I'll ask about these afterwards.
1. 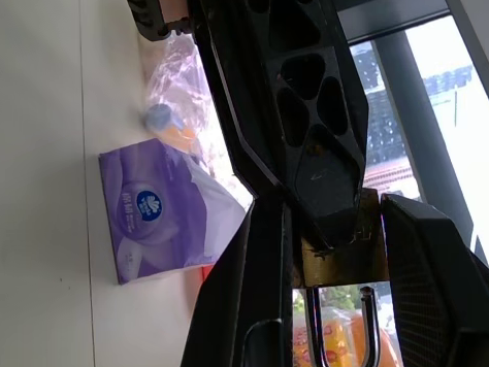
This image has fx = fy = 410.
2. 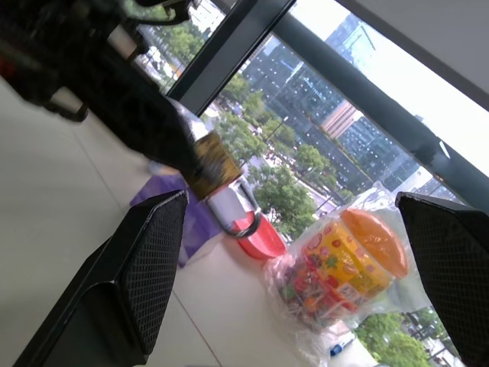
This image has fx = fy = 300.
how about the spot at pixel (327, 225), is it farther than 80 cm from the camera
No
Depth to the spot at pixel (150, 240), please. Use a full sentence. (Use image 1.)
The distance from the camera to the spot at pixel (150, 240) comes out to 34.9 cm.
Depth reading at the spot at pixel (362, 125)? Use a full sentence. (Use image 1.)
The estimated depth of the spot at pixel (362, 125) from the camera is 9.1 cm.
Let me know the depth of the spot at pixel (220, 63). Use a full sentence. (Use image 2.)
The camera sees the spot at pixel (220, 63) at a depth of 80.8 cm.
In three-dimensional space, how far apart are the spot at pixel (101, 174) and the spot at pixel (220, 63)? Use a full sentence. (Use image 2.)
A straight line from the spot at pixel (101, 174) to the spot at pixel (220, 63) would be 52.1 cm long.
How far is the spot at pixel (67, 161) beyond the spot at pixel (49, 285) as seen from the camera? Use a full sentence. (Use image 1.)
Measured from the camera, the spot at pixel (67, 161) sits behind the spot at pixel (49, 285) by 5.1 cm.
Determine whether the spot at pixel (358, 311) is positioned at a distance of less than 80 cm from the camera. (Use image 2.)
Yes
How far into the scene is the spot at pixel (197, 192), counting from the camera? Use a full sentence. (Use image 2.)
The distance between the lens and the spot at pixel (197, 192) is 15.0 cm.
